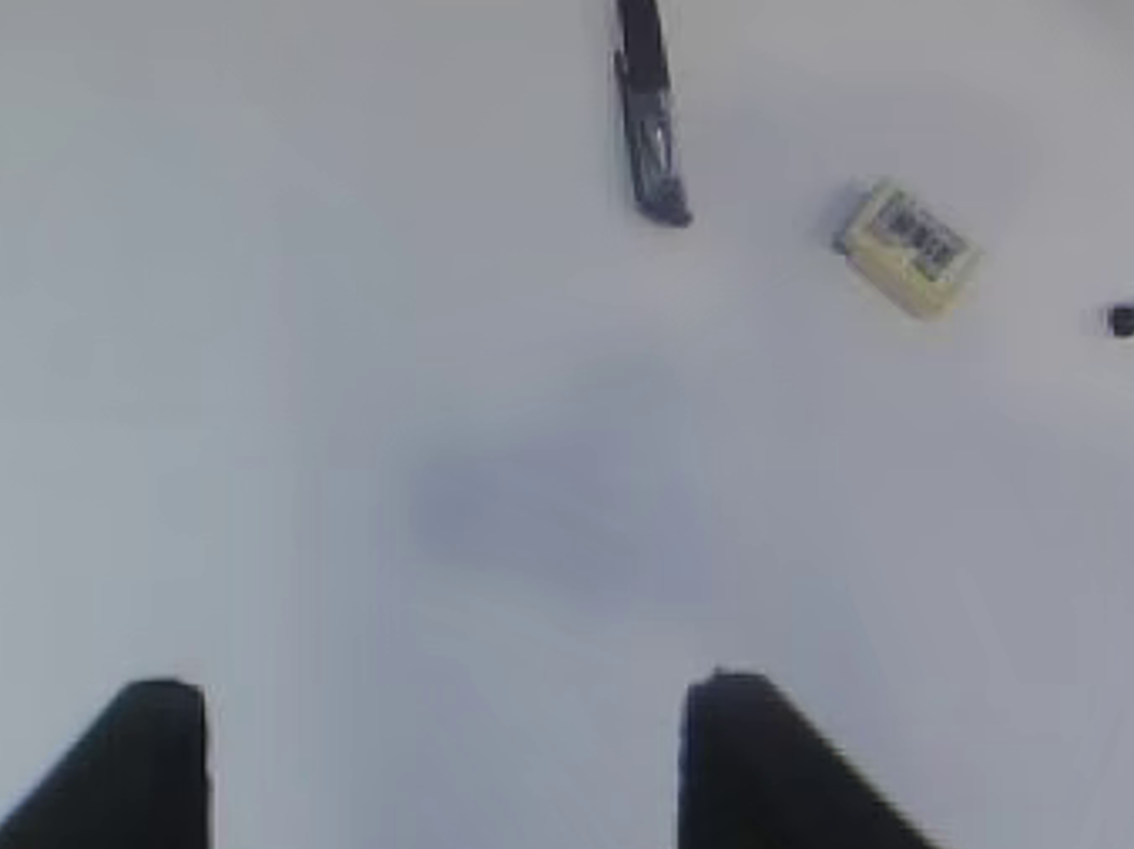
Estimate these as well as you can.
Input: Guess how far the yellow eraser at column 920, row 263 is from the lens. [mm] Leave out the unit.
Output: 422
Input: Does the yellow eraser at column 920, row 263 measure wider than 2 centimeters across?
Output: yes
